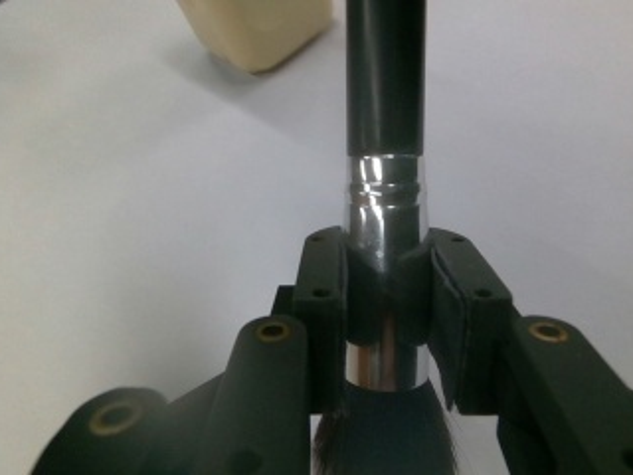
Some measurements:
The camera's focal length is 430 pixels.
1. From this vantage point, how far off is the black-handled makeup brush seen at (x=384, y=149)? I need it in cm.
7.2 cm
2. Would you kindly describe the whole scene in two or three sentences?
Two dark gripper fingers are closed around the silver metal part of a brush, with its black handle pointing towards the top of the photo and its dark bristles at the bottom. The background is a plain whitish surface. A cream-coloured object with rounded corners is partly visible at the top edge.
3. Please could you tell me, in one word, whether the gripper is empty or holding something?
Holding
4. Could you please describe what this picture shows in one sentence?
A black gripper is holding a brush with a black handle and a shiny silver metal collar above a plain pale surface.
